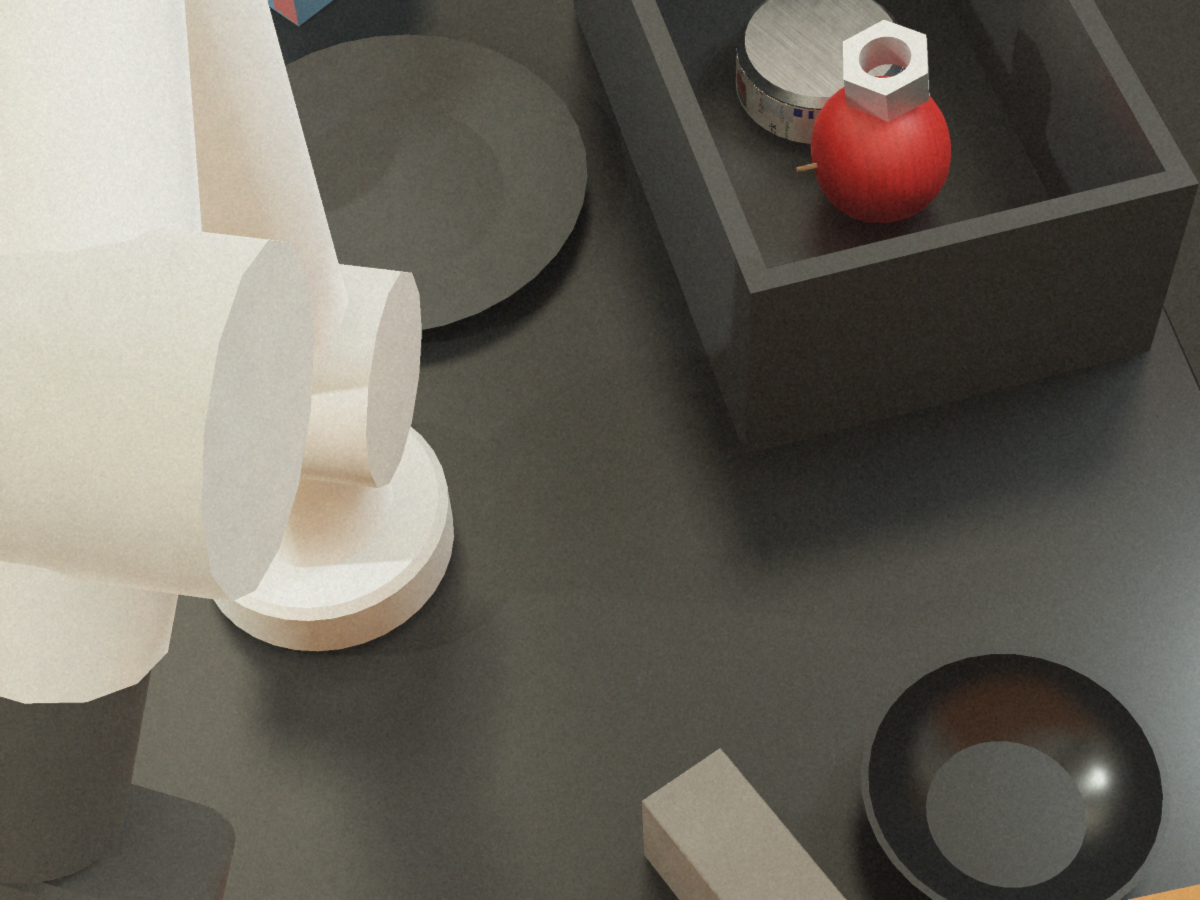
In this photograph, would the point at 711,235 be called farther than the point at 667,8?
No

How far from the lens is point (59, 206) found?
495mm

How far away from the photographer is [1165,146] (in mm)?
937

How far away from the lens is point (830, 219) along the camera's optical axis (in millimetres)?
1072

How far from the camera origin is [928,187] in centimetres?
103.0

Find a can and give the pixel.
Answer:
[799, 60]

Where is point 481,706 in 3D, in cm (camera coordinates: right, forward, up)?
(-5.1, 93.3, -11.0)

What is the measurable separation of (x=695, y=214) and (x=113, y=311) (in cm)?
52.0

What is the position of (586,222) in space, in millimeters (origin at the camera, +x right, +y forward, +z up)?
(-7, 1081, 113)

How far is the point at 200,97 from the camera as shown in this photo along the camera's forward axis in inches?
26.56

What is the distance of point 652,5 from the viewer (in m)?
0.996

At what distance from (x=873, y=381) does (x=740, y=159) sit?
17.2 cm

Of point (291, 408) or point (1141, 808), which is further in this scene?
point (1141, 808)

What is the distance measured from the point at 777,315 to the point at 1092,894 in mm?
268

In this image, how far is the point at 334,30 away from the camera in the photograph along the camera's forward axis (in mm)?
1161

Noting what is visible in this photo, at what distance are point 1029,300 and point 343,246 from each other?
33.7cm

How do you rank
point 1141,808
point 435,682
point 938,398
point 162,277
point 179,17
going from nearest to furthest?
point 162,277 < point 179,17 < point 1141,808 < point 435,682 < point 938,398

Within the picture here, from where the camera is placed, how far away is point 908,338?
960 millimetres
